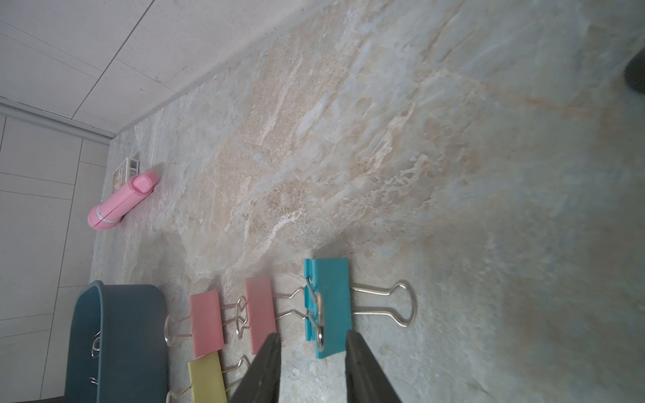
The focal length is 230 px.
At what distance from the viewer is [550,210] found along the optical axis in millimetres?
94

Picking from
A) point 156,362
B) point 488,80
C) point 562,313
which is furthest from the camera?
point 156,362

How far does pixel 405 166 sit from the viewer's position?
131 mm

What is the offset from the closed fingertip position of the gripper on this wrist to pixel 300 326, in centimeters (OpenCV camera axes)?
(-1.0, 2.6, 6.8)

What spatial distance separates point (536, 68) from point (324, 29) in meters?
0.14

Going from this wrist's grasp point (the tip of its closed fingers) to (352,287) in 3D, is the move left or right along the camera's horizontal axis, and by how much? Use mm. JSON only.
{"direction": "right", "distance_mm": 24}

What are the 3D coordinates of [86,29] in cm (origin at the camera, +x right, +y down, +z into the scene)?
(-27.7, -21.1, 27.7)

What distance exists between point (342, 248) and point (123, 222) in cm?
47.8

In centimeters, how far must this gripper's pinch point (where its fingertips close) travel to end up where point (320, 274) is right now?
3.9

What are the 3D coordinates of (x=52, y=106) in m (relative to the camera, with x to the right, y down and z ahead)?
(-0.575, -0.222, 0.499)

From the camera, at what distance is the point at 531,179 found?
0.323ft

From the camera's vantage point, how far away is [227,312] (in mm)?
216

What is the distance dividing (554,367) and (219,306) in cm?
22.7

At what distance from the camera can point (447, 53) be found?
0.12m

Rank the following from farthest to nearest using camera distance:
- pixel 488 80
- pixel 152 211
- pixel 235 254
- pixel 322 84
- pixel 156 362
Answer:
1. pixel 152 211
2. pixel 156 362
3. pixel 235 254
4. pixel 322 84
5. pixel 488 80

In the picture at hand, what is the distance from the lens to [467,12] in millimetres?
120

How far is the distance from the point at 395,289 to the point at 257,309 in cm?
10.2

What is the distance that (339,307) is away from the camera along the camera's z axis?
0.13m

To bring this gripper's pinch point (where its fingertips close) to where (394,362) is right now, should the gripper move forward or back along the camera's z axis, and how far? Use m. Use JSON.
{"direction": "forward", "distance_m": 0.028}

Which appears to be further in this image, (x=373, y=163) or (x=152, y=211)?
(x=152, y=211)

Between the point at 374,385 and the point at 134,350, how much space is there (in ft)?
0.95

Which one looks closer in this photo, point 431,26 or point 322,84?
point 431,26

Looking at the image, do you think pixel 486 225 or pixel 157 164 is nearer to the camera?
pixel 486 225

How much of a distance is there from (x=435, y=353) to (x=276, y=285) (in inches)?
4.50

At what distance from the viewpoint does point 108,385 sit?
217 millimetres

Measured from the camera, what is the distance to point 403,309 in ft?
0.41

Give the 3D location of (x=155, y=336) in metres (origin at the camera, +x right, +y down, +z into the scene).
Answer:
(-0.185, 0.135, 0.266)
